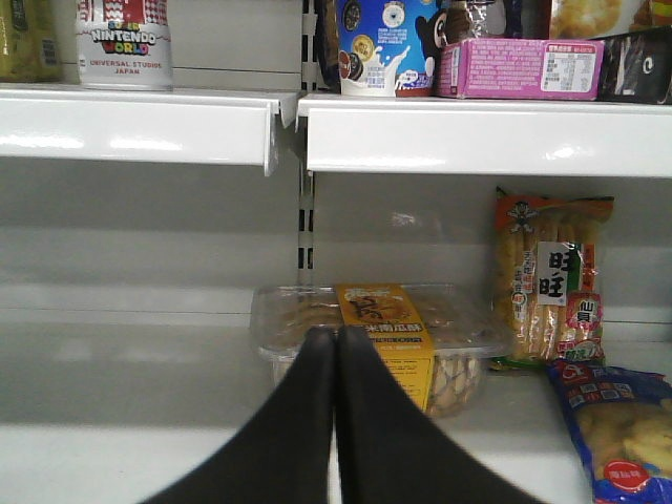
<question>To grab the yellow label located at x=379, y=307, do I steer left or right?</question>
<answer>Right</answer>
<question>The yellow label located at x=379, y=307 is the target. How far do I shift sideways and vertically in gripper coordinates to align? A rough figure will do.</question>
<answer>Right 4 cm, down 18 cm</answer>
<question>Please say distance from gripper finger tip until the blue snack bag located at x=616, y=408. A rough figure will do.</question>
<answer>~43 cm</answer>
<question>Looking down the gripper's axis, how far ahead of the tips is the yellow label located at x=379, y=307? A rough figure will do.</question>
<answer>~35 cm</answer>
